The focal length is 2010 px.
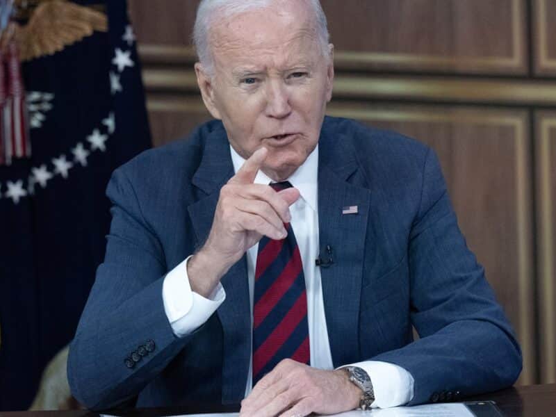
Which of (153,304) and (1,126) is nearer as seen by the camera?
(153,304)

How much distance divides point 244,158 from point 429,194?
1.55ft

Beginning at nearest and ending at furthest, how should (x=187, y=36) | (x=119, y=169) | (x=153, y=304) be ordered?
1. (x=153, y=304)
2. (x=119, y=169)
3. (x=187, y=36)

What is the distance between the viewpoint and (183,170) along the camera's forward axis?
16.7 ft

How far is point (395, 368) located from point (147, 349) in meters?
0.54

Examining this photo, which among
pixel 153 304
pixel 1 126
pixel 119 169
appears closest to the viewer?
pixel 153 304

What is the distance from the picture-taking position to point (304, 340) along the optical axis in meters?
4.64

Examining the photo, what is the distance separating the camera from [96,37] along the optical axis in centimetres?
722

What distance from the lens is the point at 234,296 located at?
4.68m

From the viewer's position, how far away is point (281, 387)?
12.3 feet

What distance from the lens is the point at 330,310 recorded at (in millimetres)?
4746

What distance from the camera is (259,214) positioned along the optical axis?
411 centimetres

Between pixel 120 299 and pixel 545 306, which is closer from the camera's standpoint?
pixel 120 299

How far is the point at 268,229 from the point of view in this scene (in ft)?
13.5

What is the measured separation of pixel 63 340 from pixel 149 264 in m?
2.58

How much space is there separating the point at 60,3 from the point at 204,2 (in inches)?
97.5

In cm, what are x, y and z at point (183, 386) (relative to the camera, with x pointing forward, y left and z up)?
(474, 22, -42)

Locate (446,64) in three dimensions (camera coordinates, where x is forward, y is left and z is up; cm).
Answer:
(854, -71, 61)

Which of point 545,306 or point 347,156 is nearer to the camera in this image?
point 347,156

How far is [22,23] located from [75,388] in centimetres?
307

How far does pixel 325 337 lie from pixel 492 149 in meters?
3.96

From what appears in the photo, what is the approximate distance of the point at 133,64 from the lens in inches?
282

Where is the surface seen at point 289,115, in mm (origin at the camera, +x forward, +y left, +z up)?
(4574, -26, 212)
